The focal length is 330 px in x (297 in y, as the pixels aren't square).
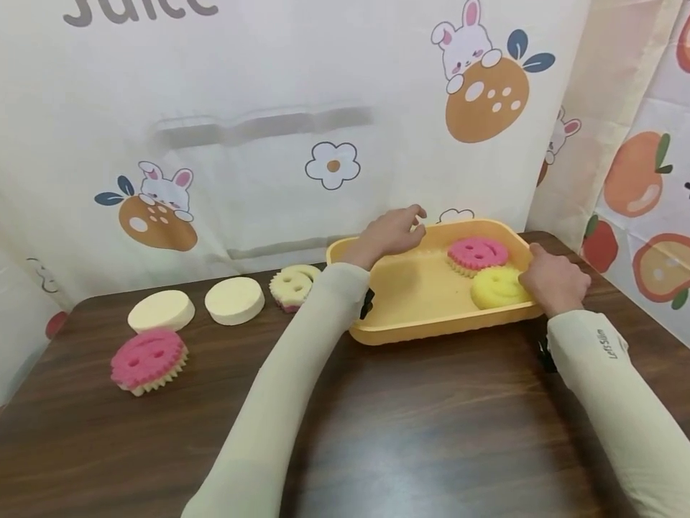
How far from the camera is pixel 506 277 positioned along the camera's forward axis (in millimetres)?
555

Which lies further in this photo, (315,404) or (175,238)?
(175,238)

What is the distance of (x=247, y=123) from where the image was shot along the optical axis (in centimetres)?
46.2

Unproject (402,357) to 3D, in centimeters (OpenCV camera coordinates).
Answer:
(8.9, 16.8, 51.3)

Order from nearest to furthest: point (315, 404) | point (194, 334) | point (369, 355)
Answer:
point (315, 404) → point (369, 355) → point (194, 334)

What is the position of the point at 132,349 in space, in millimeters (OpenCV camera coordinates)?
(-327, 154, 509)

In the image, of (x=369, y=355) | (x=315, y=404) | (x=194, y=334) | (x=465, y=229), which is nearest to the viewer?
(x=315, y=404)

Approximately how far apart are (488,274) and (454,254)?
0.082 meters

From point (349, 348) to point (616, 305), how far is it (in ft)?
1.472

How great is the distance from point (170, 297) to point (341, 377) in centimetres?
34.3

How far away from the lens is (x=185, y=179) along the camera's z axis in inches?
19.88

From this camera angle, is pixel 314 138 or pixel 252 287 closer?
pixel 314 138

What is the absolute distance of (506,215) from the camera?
67.8 cm

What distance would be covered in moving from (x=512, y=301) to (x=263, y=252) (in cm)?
45.0

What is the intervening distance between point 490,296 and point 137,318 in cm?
59.5

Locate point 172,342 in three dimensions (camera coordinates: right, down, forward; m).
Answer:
(-0.271, 0.145, 0.521)

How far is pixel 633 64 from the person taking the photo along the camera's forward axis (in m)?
0.466

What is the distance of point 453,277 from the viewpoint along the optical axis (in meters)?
0.627

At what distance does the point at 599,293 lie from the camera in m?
0.574

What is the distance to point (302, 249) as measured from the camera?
2.160ft

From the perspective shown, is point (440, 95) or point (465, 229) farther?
point (465, 229)

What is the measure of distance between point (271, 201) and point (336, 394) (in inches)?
13.78

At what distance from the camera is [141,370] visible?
483 mm
